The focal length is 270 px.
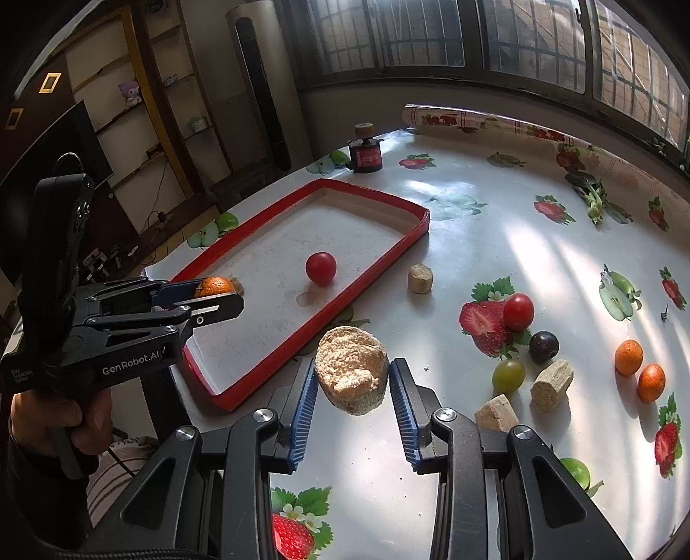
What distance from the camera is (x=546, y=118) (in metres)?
0.764

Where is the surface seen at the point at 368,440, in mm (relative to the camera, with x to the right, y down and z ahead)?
(12, 104, 172)

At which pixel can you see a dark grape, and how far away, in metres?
(544, 346), 0.170 metres

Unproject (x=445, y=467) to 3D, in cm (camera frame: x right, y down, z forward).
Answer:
(2.7, 4.9, 6.2)

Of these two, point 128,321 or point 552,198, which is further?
point 552,198

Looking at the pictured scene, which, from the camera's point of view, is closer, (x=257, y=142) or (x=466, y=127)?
(x=466, y=127)

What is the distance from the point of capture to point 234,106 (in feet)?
4.813

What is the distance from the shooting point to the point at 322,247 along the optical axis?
318 millimetres

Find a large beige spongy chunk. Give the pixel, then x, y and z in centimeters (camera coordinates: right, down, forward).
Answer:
[350, 369], at (0.0, 3.1, 10.8)

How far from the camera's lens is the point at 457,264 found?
10.59 inches

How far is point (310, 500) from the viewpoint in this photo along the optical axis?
0.145m

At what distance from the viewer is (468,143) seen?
510 millimetres

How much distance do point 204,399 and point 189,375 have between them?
0.032 meters

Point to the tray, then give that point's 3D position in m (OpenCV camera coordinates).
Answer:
(380, 267), at (0.028, -0.028, 0.258)

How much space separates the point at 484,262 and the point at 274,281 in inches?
9.28

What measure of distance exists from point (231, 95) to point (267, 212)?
1.882m

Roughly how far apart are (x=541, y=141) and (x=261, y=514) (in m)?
0.679

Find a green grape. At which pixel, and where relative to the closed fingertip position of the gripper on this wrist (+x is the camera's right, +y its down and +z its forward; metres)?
[508, 375], offset (0.112, 0.021, 0.034)

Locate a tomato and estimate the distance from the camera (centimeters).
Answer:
(519, 311), 19.2 centimeters

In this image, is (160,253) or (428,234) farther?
(160,253)

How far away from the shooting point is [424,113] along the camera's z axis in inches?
19.55

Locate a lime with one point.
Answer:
(576, 472)

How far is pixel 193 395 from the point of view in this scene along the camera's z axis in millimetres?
201
